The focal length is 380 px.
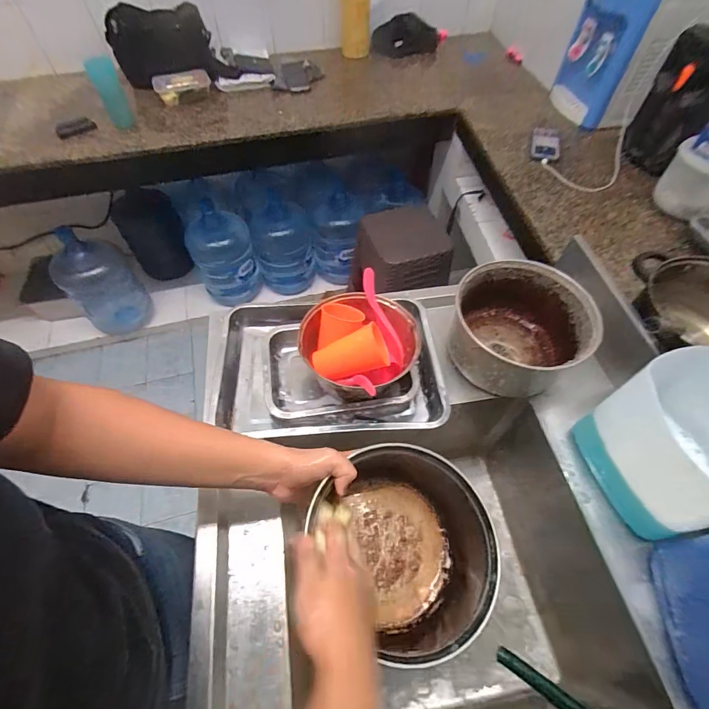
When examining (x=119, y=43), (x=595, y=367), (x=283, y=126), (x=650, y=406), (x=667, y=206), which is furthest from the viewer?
(x=119, y=43)

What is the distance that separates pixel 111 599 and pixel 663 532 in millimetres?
646

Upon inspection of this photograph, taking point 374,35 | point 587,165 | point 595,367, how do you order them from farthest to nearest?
point 374,35 > point 587,165 > point 595,367

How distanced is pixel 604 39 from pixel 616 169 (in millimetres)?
331

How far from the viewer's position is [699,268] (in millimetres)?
660

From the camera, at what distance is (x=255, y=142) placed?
1.240m

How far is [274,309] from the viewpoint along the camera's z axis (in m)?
0.761

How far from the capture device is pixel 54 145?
1.155 meters

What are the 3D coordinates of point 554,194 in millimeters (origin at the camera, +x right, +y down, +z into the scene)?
(510, -409, 965)

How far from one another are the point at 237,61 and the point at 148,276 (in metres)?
1.134

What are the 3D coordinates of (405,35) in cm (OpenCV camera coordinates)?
(19.1, -119.2, 141.3)

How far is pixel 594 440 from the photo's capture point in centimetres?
59.6

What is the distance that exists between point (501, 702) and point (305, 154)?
1.540 meters

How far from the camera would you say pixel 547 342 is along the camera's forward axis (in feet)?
2.410

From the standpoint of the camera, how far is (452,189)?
1.359 metres

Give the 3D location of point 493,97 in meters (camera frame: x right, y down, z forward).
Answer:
(0.471, -0.875, 1.285)

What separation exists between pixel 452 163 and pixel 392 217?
0.887 ft

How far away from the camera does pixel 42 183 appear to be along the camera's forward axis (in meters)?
1.176

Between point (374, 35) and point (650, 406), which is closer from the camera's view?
point (650, 406)

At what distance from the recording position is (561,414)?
0.659m

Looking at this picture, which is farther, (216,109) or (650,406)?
(216,109)

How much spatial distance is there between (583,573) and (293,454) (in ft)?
2.322
